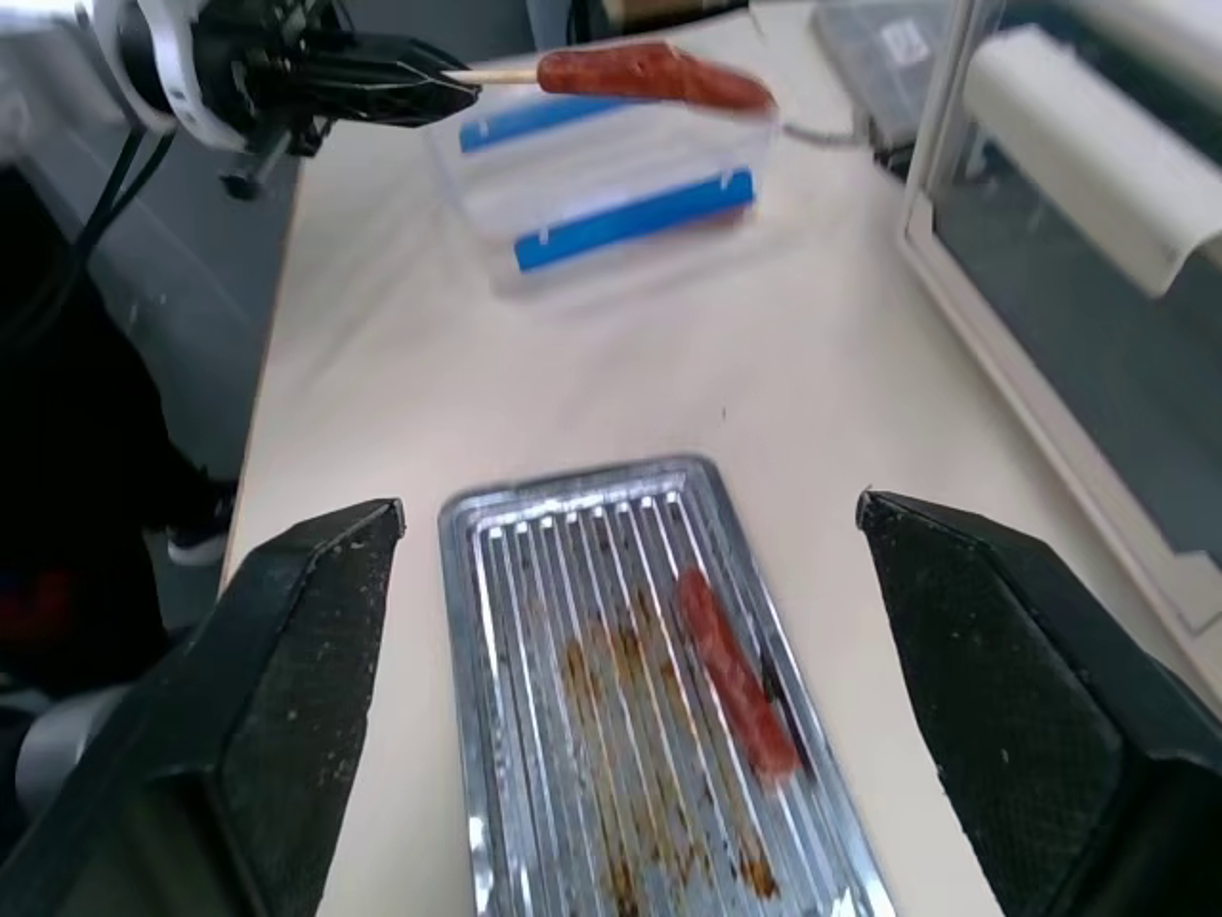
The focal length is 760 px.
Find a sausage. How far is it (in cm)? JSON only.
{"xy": [774, 759], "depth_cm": 29.0}
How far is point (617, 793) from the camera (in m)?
0.293
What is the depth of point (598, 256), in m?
0.498
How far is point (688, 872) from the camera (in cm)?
27.6
